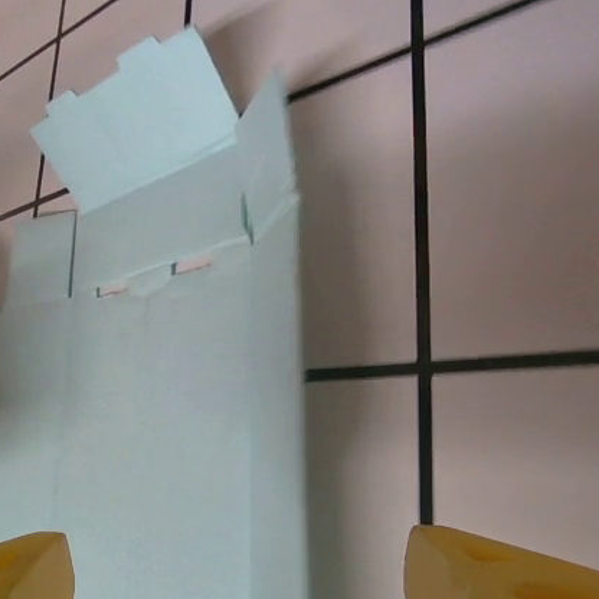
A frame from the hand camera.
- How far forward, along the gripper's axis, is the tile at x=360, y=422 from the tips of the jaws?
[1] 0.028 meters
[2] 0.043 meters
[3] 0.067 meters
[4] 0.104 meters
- [3] 0.067 meters
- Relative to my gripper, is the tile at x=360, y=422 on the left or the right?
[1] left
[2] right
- [2] right
